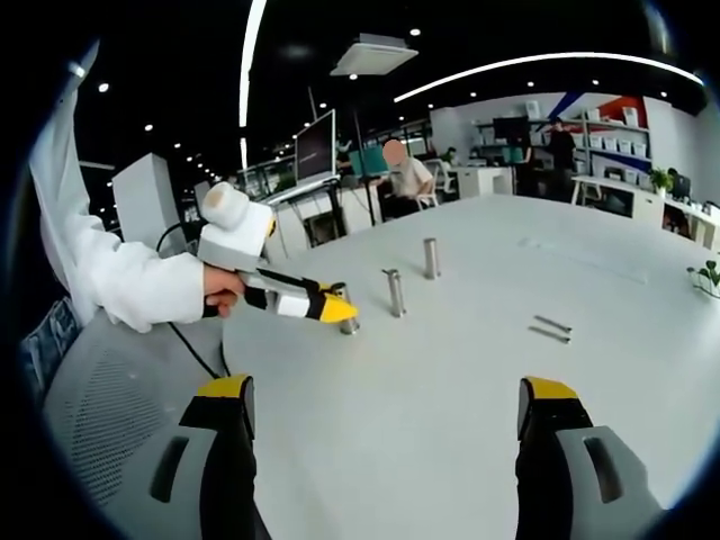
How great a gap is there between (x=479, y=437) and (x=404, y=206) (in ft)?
7.865

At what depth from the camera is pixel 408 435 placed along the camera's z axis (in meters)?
0.156

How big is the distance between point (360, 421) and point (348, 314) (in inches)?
4.57

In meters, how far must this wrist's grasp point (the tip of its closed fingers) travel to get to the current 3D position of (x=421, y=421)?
0.078

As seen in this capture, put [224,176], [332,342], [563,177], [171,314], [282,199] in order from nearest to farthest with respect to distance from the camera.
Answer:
1. [171,314]
2. [332,342]
3. [282,199]
4. [563,177]
5. [224,176]

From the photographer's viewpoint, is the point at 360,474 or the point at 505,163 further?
the point at 505,163

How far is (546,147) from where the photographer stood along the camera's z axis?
3407 mm

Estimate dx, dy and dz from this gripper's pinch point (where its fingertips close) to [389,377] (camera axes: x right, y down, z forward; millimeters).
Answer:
(12, 36, 91)

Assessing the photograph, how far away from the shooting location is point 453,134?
509.7cm

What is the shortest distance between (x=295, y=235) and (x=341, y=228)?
1.606 feet

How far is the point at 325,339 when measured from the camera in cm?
28.8

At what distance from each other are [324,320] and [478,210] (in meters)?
0.689

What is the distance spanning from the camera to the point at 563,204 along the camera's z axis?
72.5cm

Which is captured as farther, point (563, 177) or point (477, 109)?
point (477, 109)

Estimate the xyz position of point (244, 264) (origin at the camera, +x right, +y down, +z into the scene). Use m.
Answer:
(-0.115, -0.010, 0.192)

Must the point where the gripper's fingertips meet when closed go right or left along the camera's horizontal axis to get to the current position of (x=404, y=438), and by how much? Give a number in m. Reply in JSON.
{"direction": "right", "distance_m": 0.020}

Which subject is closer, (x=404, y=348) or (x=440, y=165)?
(x=404, y=348)

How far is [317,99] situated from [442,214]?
4.458 m

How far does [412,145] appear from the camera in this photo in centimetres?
549.0

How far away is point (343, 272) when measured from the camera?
46.2 centimetres

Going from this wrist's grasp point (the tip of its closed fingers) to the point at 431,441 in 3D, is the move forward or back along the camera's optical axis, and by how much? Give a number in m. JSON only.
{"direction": "forward", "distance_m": 0.021}

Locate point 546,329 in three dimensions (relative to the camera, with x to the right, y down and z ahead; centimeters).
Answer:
(19.8, 6.1, 21.9)

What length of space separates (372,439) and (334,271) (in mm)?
353

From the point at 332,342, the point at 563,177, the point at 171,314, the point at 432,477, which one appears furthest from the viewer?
the point at 563,177

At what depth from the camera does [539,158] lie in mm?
3554

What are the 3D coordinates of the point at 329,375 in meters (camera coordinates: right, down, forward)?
(-0.046, 0.104, 0.232)

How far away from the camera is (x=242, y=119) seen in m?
3.422
